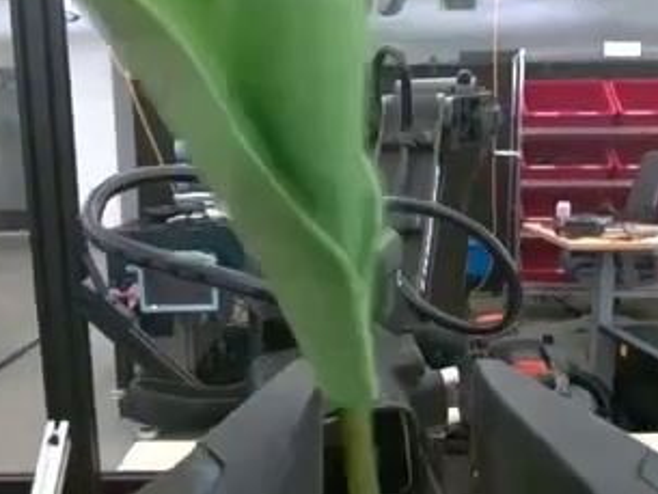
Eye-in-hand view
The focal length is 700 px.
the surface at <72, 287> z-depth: 61.6 centimeters
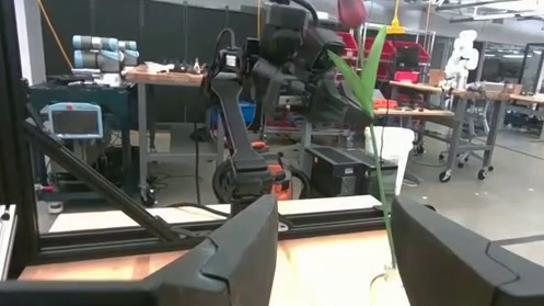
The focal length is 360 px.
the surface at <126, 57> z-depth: 268.9 centimeters
